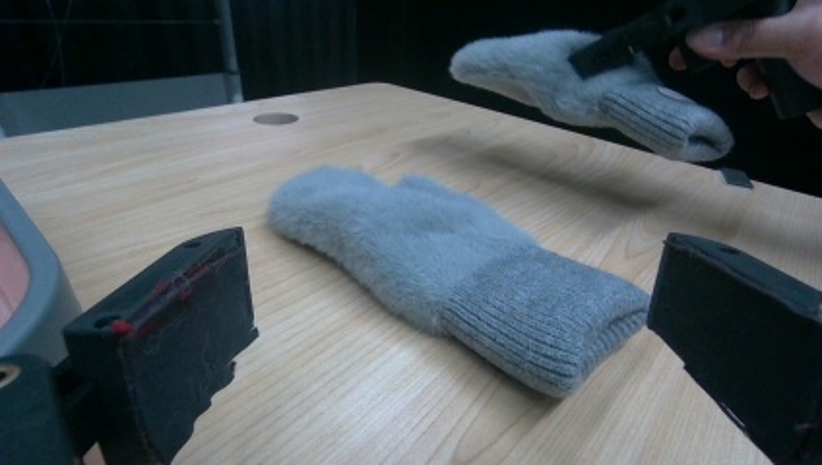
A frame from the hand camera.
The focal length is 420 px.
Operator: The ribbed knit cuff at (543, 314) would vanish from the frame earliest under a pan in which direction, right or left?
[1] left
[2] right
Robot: 1
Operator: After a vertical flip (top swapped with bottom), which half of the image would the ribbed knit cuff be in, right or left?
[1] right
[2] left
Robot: 1
